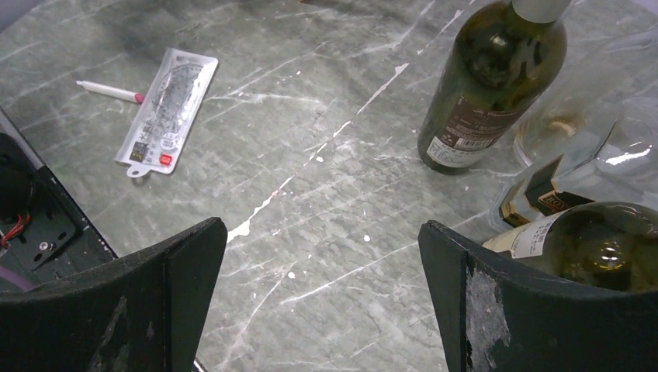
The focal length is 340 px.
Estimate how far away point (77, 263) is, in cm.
40.1
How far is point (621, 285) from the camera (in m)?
0.169
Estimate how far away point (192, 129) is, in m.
0.442
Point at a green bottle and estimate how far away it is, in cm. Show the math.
Position in the image: (489, 77)
Opposite edges: (446, 63), (537, 98)
Size in the image = √((537 - 446)² + (98 - 63)²) = 97 px
Real size ≈ 6.9 cm
Distance from the camera = focal length × real size / size in the image = 340 × 6.9 / 97 = 24.2 cm
